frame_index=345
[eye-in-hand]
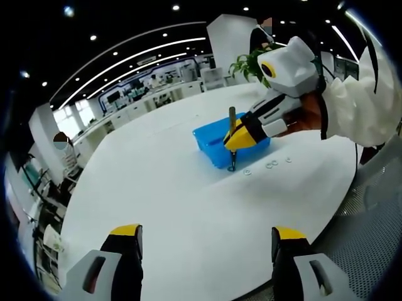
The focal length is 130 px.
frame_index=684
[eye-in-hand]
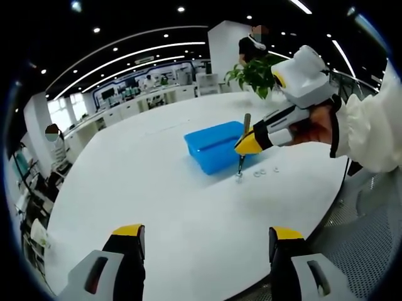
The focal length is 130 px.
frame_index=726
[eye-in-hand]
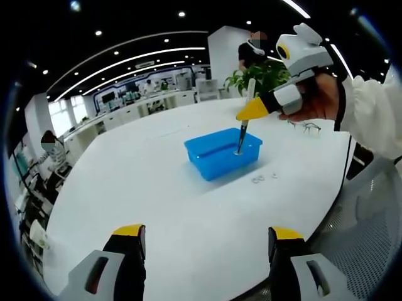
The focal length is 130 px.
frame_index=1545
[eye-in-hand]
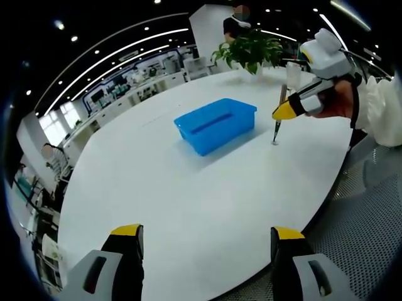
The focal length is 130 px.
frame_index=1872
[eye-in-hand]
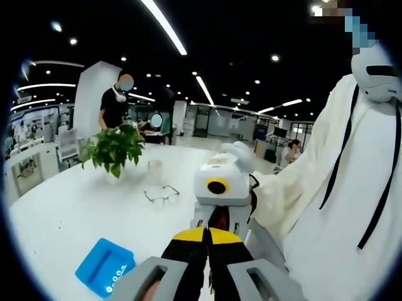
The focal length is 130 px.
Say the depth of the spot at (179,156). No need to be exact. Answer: Depth: 1283mm.
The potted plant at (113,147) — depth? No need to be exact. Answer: Maybe 503mm.
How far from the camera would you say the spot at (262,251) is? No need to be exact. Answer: Somewhere near 261mm.
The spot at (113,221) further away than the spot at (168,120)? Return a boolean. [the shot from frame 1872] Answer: False
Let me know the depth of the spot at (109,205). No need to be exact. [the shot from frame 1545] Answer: About 229mm from the camera.
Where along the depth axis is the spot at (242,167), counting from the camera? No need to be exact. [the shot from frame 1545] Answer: Maybe 232mm.
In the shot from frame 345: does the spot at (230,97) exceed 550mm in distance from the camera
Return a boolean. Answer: True
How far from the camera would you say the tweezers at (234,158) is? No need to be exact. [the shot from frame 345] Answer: The depth is 233mm.
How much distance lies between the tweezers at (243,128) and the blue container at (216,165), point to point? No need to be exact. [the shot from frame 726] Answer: Roughly 106mm.
